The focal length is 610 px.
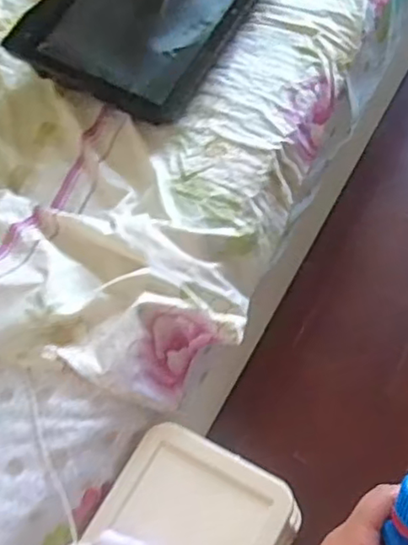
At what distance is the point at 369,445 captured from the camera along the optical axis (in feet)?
4.203

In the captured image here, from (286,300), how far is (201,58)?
56.5cm

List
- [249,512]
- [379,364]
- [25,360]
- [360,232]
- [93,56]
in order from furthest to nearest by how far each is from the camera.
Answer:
1. [360,232]
2. [379,364]
3. [93,56]
4. [25,360]
5. [249,512]

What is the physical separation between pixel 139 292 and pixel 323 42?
614mm

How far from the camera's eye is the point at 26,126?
1266mm

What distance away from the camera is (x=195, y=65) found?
3.883 feet

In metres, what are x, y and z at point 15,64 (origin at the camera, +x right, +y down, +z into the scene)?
(-0.369, -0.409, 1.341)

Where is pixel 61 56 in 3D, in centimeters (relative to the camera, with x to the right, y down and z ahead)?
(-25.3, -38.8, 121.6)

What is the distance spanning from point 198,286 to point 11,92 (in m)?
0.599

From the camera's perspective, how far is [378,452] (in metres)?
1.268

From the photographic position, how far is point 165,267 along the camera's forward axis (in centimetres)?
99.8

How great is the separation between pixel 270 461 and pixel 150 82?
79.3 cm

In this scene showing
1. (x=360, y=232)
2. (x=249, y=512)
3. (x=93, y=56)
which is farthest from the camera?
(x=360, y=232)

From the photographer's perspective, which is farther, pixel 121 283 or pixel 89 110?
pixel 89 110

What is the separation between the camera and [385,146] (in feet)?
5.370

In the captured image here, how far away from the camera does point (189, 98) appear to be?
1.181 metres

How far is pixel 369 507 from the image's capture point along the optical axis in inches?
12.88

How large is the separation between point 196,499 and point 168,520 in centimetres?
5.3

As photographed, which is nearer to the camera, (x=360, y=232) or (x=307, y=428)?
(x=307, y=428)

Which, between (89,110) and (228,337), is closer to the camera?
(228,337)

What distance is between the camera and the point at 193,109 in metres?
1.177

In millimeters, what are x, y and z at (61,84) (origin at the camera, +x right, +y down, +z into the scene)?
(-260, -347, 1243)

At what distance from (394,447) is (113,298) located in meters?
0.711
